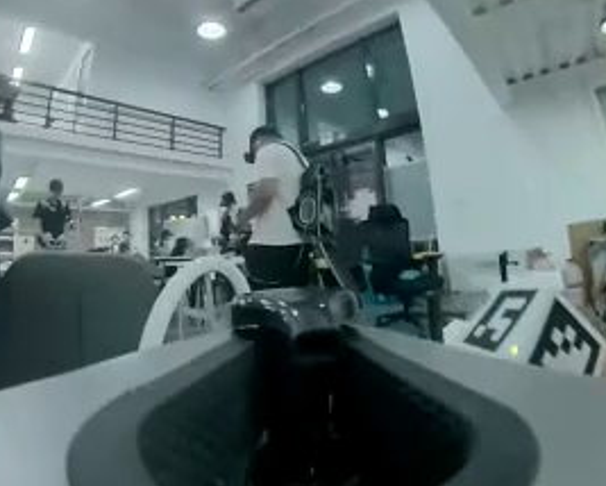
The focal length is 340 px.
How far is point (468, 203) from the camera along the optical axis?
444.9cm

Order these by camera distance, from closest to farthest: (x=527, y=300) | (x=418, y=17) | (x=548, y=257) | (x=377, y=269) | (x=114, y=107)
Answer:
(x=527, y=300)
(x=377, y=269)
(x=548, y=257)
(x=418, y=17)
(x=114, y=107)

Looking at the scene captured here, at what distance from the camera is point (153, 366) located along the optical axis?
75 millimetres

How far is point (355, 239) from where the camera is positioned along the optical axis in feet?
10.898

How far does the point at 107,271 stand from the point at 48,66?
590.5 centimetres

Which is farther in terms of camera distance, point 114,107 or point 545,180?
point 114,107

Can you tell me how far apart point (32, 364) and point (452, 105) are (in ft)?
16.885

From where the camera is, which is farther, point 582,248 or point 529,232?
point 529,232

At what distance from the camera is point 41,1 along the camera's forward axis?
355.1 cm

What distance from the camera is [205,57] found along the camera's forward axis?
6.121 m

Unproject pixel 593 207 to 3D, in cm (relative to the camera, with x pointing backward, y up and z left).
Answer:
(-352.6, 26.6, -360.8)

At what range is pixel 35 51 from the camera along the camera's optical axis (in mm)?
4024

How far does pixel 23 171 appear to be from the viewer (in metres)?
4.266

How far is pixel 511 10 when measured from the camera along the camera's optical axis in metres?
2.186

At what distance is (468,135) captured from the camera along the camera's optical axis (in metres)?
4.318

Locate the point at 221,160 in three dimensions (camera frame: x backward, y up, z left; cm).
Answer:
(-681.3, 169.2, 171.0)

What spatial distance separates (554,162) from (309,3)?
177.94 inches

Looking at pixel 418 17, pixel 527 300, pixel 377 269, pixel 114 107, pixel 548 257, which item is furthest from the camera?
pixel 114 107

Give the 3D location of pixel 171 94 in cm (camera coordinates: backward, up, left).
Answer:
(-603.2, 287.5, 263.9)

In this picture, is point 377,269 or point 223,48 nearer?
point 377,269

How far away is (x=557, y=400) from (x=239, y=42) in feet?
22.851

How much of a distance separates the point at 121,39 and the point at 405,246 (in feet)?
19.461

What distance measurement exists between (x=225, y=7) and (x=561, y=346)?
6.179m
